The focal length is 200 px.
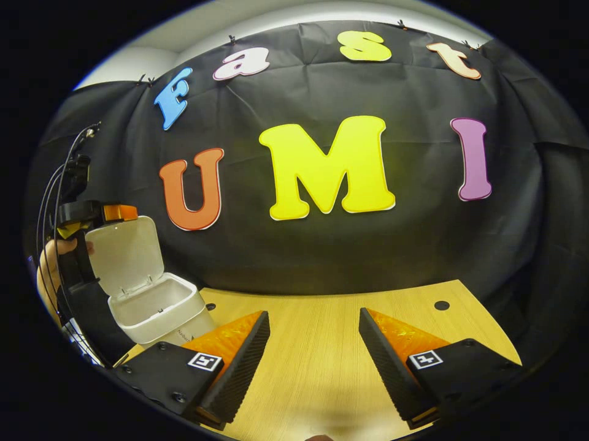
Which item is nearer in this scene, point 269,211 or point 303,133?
point 303,133

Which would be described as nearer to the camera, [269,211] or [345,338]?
[345,338]

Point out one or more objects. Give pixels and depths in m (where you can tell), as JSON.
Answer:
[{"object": "desk", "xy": [326, 343], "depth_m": 0.446}, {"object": "bin", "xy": [157, 309]}]

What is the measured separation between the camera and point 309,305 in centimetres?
64.5

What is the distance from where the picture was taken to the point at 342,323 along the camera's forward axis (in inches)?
20.76

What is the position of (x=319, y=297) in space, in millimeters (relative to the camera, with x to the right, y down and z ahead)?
(93, 336, 695)

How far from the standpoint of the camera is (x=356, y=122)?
48.1 cm

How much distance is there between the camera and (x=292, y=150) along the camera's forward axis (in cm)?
54.7

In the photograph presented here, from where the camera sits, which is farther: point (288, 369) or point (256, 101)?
point (256, 101)

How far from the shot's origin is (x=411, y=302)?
1.792 feet

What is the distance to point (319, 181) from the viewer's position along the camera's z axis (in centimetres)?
55.0

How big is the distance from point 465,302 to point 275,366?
0.670 metres

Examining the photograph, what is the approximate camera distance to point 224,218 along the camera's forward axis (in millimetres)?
654

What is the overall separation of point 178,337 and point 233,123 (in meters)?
0.698

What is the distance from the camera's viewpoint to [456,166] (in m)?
0.423

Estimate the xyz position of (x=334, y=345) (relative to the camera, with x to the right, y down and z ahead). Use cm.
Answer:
(10.2, 39.6, 43.4)

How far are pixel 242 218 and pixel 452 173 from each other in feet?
2.286

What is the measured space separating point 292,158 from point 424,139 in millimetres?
407
